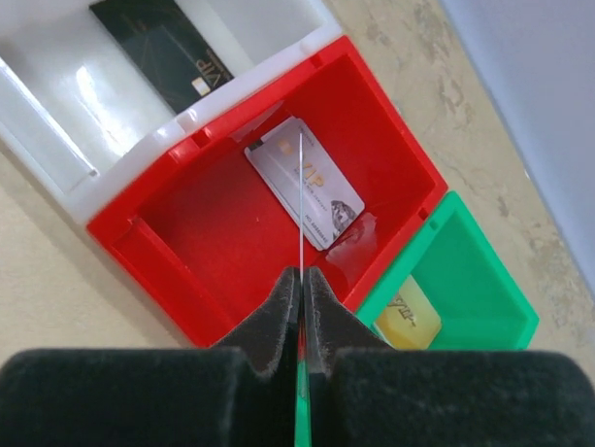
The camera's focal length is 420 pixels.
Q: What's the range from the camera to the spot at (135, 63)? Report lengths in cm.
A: 26.6 cm
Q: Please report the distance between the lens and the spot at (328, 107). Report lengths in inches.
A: 11.4 in
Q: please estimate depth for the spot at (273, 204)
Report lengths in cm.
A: 29.5 cm
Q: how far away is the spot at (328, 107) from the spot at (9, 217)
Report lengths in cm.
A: 20.0 cm
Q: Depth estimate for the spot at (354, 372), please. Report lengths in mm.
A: 33 mm
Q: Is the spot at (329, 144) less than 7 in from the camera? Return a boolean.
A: False
